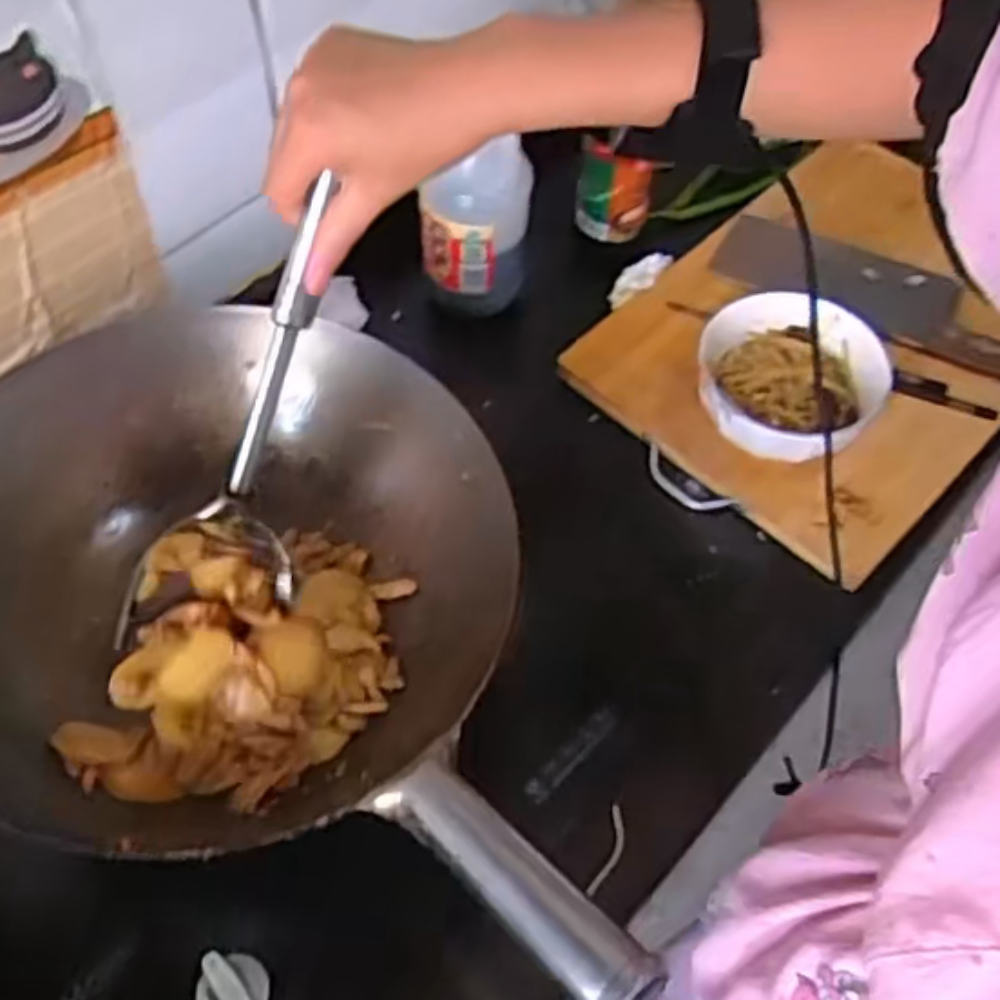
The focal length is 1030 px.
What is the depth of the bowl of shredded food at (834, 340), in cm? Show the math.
Edge pixels: (698, 377), (893, 377)
Real span ≈ 14.5 cm
Span in the image = 893 - 698 = 195 px
Depth = focal length × real span / span in the image = 1030 × 14.5 / 195 = 76.6 cm
